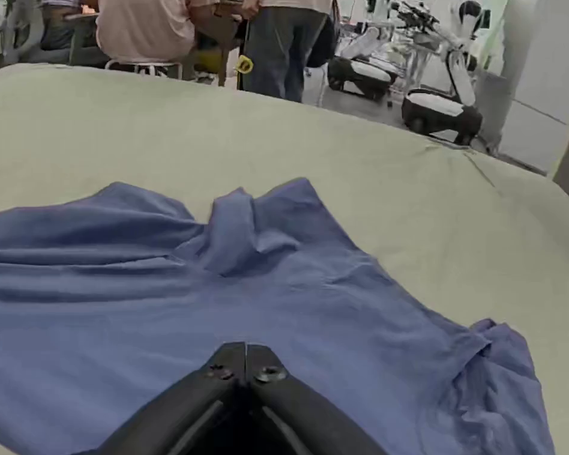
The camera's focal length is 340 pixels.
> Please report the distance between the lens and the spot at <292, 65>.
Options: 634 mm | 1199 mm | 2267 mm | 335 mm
1199 mm
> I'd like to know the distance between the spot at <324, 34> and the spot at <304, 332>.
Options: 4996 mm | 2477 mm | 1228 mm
1228 mm
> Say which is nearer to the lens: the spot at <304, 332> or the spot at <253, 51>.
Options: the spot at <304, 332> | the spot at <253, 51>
the spot at <304, 332>
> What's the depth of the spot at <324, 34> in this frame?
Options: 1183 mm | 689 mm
1183 mm
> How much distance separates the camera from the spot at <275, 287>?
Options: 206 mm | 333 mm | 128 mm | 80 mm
333 mm
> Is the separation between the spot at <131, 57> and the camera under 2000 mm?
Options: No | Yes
Yes
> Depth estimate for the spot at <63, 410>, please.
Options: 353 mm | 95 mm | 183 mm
183 mm
